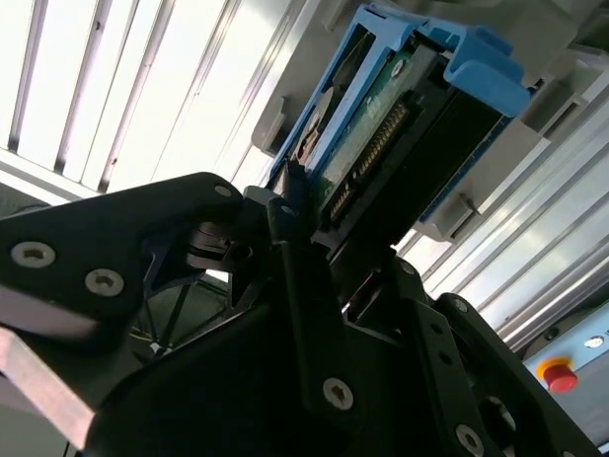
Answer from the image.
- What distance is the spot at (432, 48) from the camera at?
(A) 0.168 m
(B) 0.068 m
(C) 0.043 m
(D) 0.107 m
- (D)
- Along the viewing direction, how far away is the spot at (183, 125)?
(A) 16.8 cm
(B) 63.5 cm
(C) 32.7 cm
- (C)
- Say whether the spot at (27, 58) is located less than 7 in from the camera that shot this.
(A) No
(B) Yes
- (A)
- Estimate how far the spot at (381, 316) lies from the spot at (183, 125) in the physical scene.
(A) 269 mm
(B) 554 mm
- (A)
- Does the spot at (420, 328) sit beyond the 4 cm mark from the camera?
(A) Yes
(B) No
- (A)
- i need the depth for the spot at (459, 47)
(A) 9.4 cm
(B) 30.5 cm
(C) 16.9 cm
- (A)
